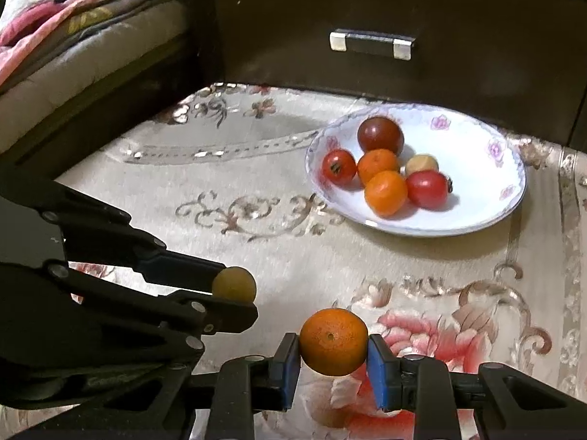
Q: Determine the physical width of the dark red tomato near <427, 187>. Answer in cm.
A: 3.4 cm
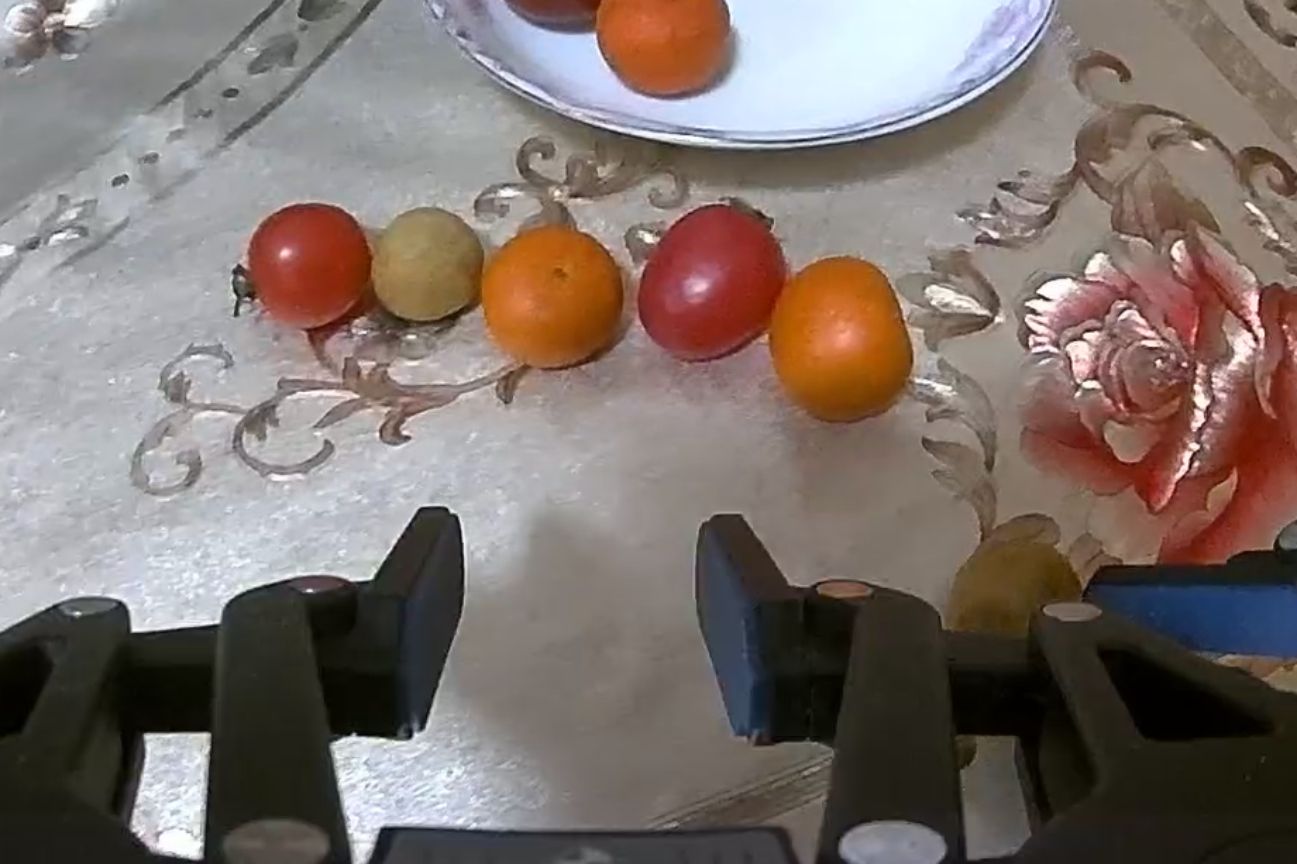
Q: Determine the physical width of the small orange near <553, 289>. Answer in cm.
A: 3.0 cm
